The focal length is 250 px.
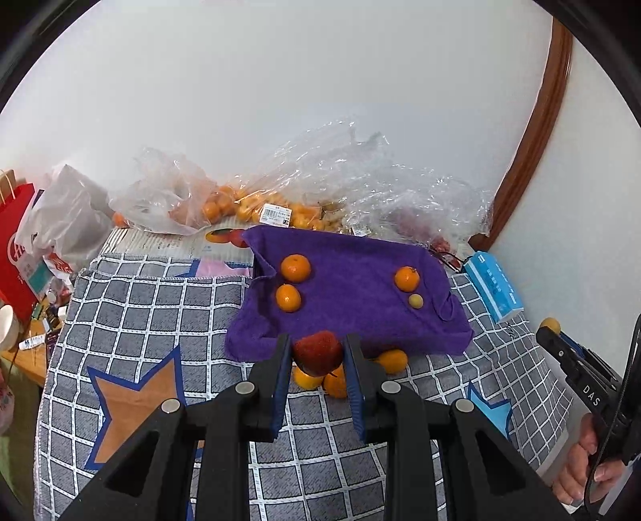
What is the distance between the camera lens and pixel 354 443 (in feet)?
0.714

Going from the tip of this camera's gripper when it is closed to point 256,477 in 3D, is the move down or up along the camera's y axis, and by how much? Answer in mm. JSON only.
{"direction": "down", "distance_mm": 151}

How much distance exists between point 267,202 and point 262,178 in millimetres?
46

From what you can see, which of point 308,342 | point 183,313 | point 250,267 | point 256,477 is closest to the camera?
point 308,342

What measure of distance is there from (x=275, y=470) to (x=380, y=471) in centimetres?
11.0

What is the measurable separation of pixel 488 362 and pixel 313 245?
360 millimetres

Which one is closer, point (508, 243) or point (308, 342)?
point (308, 342)

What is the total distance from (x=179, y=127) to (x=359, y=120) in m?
0.353

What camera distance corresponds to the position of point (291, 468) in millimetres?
185

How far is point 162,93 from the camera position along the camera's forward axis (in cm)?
29.2

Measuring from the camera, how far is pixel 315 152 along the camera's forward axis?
391mm

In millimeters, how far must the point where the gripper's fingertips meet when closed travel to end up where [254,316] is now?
142

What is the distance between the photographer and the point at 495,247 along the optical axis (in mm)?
637

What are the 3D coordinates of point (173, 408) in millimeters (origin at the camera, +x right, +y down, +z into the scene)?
(-45, 41, 61)

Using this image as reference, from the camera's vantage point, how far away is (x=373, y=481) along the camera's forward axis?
0.608 ft

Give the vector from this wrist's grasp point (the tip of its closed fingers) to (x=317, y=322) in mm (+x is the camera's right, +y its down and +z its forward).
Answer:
(2, 23, 189)

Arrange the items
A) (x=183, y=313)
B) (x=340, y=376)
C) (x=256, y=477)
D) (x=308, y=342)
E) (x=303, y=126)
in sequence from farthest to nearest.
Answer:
(x=303, y=126) > (x=183, y=313) > (x=340, y=376) > (x=256, y=477) > (x=308, y=342)

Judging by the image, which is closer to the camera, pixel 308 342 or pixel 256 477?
pixel 308 342

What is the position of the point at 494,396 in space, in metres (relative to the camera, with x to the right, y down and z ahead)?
(0.287, 0.189, 0.285)

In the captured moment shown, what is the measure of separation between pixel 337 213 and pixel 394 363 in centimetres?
29.1

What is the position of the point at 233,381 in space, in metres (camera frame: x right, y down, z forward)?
(-0.087, 0.108, 0.233)

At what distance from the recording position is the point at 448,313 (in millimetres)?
368

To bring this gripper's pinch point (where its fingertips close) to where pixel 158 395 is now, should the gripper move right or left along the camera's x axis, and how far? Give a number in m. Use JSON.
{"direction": "left", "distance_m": 0.164}

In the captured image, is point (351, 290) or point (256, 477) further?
point (351, 290)

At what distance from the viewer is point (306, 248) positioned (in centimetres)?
40.2

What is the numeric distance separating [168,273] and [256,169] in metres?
0.233

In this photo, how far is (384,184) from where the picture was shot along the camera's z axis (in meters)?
0.416
